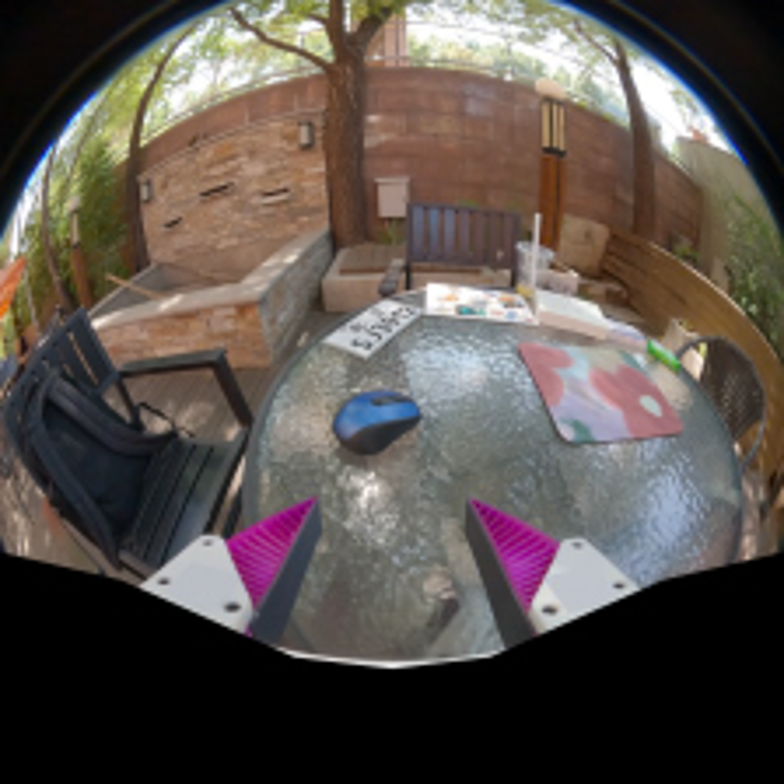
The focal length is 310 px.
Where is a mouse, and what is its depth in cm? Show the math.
Pixel: (369, 421)
Opposite edges: (341, 443), (403, 397)
Span in the image = sqrt((403 - 341)**2 + (443 - 397)**2) = 77 px
Physical span ~ 7.8 cm
Distance from the camera = focal length * physical span / span in the image = 310 * 7.8 / 77 = 31.4 cm
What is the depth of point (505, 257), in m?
1.11
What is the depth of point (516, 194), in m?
2.65
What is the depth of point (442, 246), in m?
1.13
